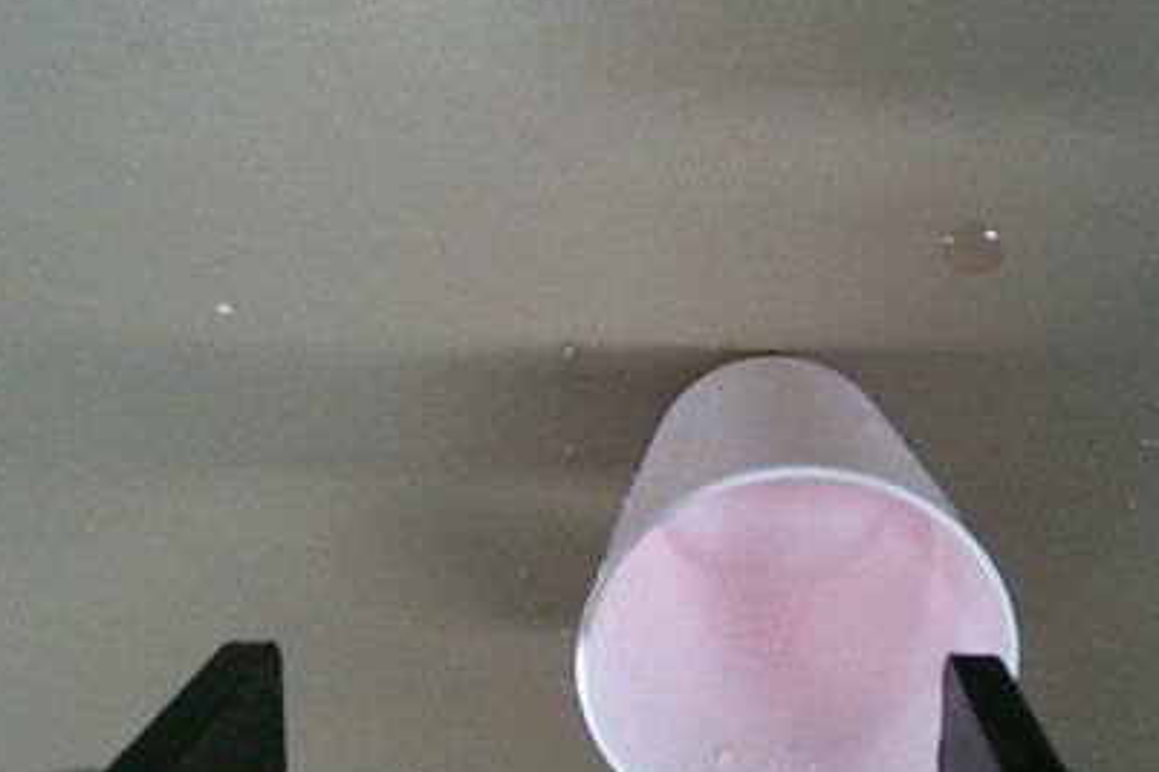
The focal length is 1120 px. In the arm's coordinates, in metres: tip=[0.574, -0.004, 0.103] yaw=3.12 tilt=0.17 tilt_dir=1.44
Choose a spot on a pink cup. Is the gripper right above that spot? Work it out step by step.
Pink cup: pixel (781, 565)
Going straight down, the gripper lands at: (636, 544)
Gap right in the image ≈ 0.032 m
Gap up in the image ≈ -0.034 m
Image right, in the arm's axes = (cos(yaw), sin(yaw)) = (cos(3.12), sin(3.12)) = (-1.000, 0.022)
Image up, in the arm's axes = (-sin(yaw), cos(yaw)) = (-0.022, -1.000)
Move = gap right × image right + gap up × image up = 0.032 × (-1.000, 0.022) + (-0.034) × (-0.022, -1.000) = (-0.031, 0.035) m
Target = tip + move = (0.574, -0.004) + (-0.031, 0.035) = (0.543, 0.031) m
Length of the move = √((-0.031)² + 0.035²) = 0.047 m
Lined up (within 0.02 m)? 0.047 ≥ 0.02, so no
